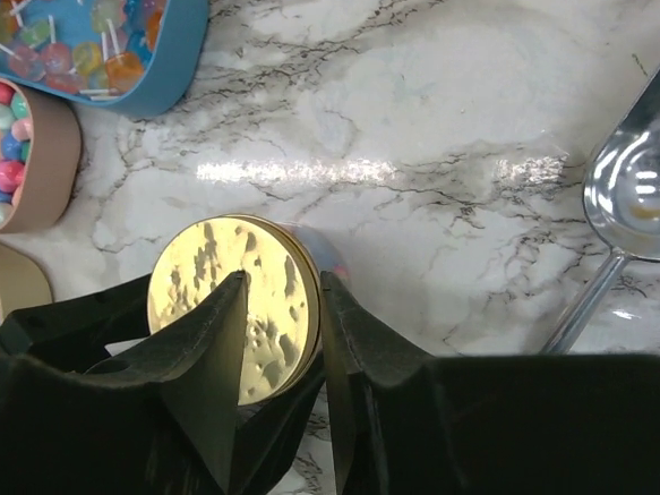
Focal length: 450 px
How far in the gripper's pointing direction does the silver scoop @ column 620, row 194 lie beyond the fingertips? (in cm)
4.5
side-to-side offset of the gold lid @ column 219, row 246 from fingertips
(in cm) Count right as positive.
-2.9
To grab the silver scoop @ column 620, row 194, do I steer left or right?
right
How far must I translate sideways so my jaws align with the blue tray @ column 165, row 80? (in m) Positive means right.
-0.069
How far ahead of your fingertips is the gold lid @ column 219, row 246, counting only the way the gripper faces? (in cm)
3.8
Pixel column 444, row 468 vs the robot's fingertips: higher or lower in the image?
lower
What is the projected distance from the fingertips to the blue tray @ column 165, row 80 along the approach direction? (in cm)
14.3
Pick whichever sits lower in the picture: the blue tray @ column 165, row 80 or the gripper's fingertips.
the gripper's fingertips
